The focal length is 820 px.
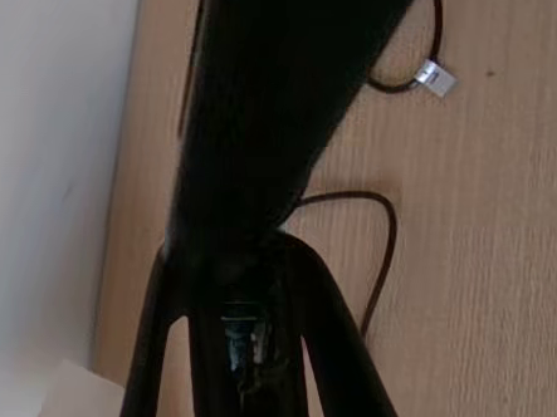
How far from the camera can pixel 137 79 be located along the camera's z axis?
1.865ft

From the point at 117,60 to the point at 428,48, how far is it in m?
0.229

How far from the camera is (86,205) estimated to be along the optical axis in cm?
53.8

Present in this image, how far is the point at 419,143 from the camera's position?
1.391 ft

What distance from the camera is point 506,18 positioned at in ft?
1.352

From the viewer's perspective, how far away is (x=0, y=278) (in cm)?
48.5

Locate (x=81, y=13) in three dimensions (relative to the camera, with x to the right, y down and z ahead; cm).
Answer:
(-13.3, -13.0, 54.8)

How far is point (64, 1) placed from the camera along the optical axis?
53.8 cm

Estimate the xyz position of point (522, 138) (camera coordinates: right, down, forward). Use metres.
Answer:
(0.107, -0.030, 0.390)

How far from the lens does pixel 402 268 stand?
1.351ft

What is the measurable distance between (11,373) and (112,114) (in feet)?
0.620

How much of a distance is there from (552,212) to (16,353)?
1.032 feet

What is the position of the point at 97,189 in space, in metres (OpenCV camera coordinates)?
(-0.123, -0.013, 0.546)

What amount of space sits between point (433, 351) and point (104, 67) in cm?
30.3

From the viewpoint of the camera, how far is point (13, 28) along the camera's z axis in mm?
505

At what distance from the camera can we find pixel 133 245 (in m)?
0.531
